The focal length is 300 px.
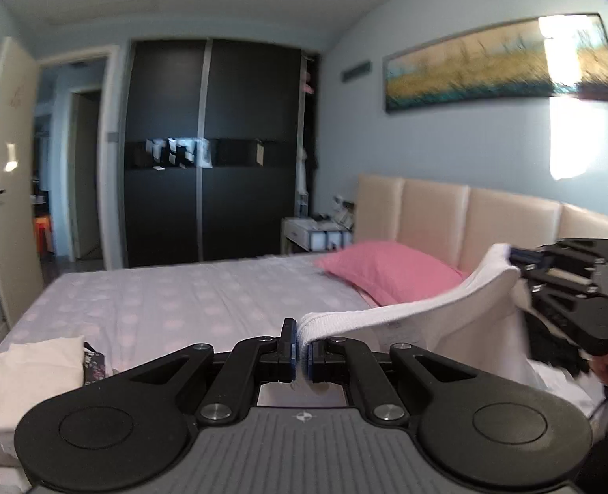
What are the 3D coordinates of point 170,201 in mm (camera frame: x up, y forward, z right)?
(380, 2227, -1080)

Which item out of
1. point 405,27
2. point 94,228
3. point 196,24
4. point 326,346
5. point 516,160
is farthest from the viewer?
point 94,228

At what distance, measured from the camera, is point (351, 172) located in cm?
211.1

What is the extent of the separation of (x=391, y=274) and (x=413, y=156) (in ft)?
2.536

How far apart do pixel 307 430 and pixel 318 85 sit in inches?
111.85

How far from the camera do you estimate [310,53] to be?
7.676ft

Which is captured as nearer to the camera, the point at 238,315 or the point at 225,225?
the point at 238,315

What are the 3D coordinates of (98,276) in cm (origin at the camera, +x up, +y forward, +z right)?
(-14.3, 127.5, -107.4)

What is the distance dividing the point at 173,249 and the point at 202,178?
2.079ft

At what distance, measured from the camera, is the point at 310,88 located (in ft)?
8.090

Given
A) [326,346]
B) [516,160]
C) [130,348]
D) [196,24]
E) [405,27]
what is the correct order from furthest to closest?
[196,24] → [405,27] → [516,160] → [130,348] → [326,346]

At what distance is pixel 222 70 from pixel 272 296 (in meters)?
1.976

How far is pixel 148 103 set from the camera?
1.952 metres

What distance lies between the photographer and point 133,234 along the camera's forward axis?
216.3 cm

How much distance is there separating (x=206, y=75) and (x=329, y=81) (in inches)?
40.83

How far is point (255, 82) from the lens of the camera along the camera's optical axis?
2231 mm

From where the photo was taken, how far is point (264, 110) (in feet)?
7.643

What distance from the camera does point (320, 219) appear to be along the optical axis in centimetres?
234.4

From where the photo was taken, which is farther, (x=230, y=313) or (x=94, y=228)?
(x=94, y=228)

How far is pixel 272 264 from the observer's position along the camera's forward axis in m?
1.631

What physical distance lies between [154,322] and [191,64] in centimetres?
210.3

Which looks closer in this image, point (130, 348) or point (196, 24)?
point (130, 348)

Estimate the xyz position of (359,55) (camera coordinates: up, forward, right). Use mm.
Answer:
(1437, 1869, 408)
